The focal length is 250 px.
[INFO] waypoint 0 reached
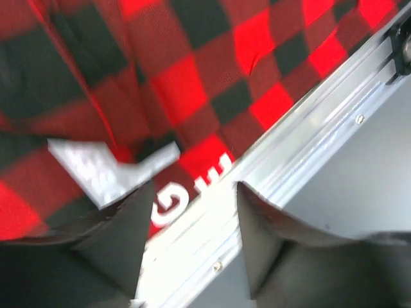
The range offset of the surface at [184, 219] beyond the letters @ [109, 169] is 5.4 cm.
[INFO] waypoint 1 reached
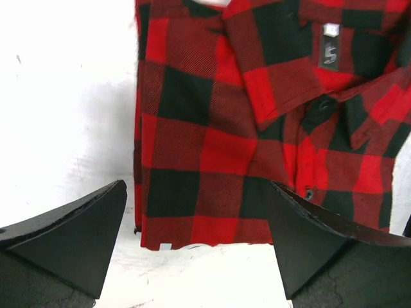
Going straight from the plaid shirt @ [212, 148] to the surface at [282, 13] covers 10.3 cm.
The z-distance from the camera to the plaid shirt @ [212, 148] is 19.3 cm.
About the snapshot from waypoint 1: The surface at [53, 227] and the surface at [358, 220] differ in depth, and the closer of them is the surface at [53, 227].
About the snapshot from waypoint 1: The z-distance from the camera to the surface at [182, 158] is 19.1 cm.
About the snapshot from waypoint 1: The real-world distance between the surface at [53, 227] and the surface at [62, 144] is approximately 12.8 cm.
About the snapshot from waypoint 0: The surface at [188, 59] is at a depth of 17.9 cm.
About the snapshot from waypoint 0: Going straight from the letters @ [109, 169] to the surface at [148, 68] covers 7.6 cm.
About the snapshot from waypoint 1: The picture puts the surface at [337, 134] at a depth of 22.2 cm.
